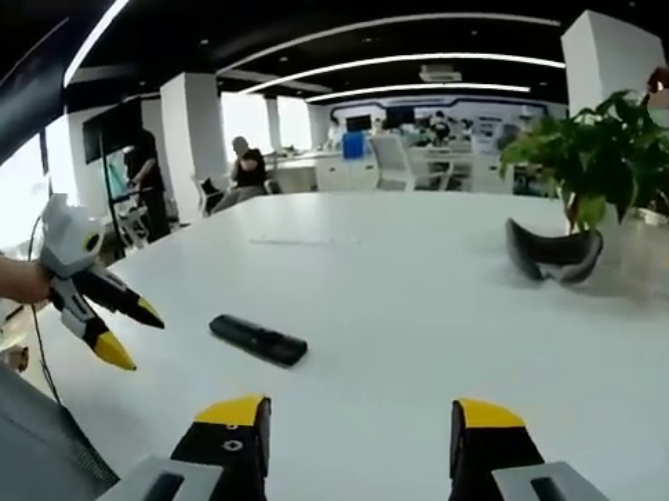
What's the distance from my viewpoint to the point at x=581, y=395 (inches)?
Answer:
The point at x=581, y=395 sits about 6.9 inches away.
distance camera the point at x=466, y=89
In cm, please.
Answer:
It's 415.1 centimeters away.
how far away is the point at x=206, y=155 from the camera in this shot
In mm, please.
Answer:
The camera is 3440 millimeters from the point at x=206, y=155.
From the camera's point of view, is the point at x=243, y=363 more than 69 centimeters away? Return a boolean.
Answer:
false
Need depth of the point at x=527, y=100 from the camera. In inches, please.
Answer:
Approximately 145.0 inches.
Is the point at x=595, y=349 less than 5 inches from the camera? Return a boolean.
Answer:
false
